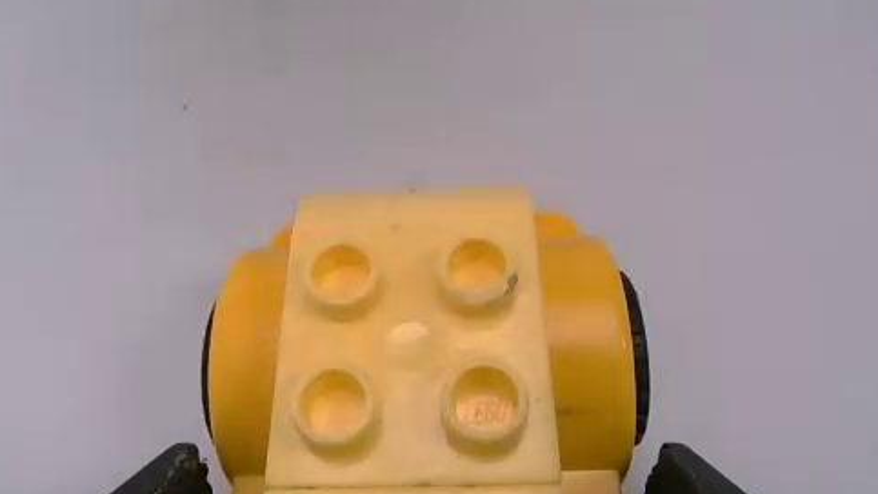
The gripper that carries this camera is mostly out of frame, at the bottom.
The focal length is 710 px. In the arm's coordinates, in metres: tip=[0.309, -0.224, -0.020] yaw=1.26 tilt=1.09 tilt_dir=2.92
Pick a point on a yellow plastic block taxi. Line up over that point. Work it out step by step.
Yellow plastic block taxi: at (411, 396)
Going straight down, the gripper lands at: (420, 487)
Gap right in the image ≈ 0.004 m
Gap up in the image ≈ 0.002 m
Image right, in the arm's axes = (cos(yaw), sin(yaw)) = (cos(1.26), sin(1.26)) = (0.306, 0.952)
Image up, in the arm's axes = (-sin(yaw), cos(yaw)) = (-0.952, 0.306)
Move = gap right * image right + gap up * image up = 0.004 * (0.306, 0.952) + 0.002 * (-0.952, 0.306) = (-0.001, 0.004) m
New position = tip + move = (0.309, -0.224) + (-0.001, 0.004) = (0.308, -0.220) m
Length of the move = sqrt((-0.001)^2 + 0.004^2) = 0.004 m
Lined up before moving (within 0.02 m)? 0.004 < 0.02, so yes
